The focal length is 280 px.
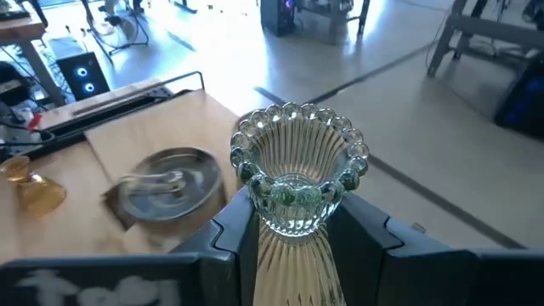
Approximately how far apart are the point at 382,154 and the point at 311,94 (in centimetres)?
86.8

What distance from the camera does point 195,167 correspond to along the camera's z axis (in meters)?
0.23

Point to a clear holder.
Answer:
[297, 173]

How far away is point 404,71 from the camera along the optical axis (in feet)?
8.73

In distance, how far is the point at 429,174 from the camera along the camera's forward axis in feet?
5.41

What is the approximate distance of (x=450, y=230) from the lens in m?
1.36

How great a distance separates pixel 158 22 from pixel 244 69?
206.6 cm

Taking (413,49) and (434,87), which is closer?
(434,87)

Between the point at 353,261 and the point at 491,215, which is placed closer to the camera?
the point at 353,261

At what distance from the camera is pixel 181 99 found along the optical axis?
0.47 meters

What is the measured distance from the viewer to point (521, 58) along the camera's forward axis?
6.812 ft

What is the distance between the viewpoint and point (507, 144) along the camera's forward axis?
1.84 metres

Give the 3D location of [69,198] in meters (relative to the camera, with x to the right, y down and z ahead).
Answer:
(-0.366, 0.081, 0.497)

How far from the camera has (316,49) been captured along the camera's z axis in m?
3.13

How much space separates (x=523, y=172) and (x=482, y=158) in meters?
0.21

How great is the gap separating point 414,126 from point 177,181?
2138mm

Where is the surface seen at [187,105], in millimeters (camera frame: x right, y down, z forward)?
(-137, -79, 454)

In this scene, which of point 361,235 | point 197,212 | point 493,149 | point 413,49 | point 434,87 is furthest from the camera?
point 413,49
